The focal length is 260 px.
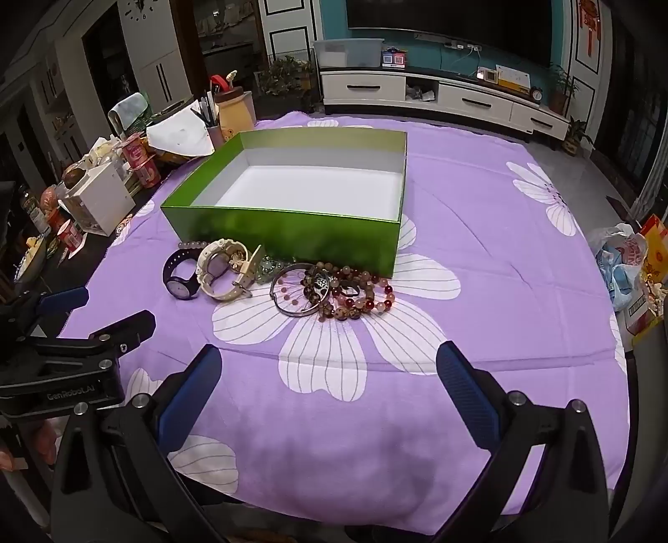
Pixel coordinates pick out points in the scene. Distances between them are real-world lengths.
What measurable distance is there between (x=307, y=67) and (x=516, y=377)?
84.74 inches

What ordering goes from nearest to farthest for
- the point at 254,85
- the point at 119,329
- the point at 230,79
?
the point at 119,329
the point at 230,79
the point at 254,85

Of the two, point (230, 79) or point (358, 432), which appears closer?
point (358, 432)

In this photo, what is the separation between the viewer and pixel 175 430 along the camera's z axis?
0.207ft

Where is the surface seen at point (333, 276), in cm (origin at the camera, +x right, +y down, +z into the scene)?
(0.3, 0.5, 25.2)

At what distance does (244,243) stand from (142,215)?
293 millimetres

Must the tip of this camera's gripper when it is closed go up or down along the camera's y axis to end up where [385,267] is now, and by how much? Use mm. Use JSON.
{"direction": "up", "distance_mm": 40}

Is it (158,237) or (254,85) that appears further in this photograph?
(254,85)

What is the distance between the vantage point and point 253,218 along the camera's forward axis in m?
0.233

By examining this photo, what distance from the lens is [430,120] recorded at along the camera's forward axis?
156.4cm

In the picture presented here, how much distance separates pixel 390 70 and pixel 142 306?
1.901m

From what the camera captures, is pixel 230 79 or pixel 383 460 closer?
pixel 383 460

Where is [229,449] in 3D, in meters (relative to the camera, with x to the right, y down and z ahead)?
(-0.082, 0.146, 0.162)

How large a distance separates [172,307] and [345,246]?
0.678ft

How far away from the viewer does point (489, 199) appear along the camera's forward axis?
32.2 centimetres

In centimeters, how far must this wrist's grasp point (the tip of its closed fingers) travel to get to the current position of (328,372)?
8.6

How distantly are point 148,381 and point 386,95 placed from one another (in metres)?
1.968

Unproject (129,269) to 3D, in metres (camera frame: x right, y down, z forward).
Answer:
(-0.301, -0.004, 0.300)

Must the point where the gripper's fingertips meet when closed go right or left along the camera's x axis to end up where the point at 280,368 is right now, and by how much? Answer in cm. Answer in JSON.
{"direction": "left", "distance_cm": 4.4}

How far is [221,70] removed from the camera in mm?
2257

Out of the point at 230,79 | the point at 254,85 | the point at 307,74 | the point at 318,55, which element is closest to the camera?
the point at 230,79

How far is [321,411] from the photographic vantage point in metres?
0.182

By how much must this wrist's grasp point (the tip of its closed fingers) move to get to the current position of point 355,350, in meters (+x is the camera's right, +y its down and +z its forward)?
(0.020, 0.031, 0.083)

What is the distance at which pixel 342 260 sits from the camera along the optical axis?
250 millimetres

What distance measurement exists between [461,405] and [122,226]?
564mm

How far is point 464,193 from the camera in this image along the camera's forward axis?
1.089 ft

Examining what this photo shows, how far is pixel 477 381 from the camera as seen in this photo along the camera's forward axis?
7.5cm
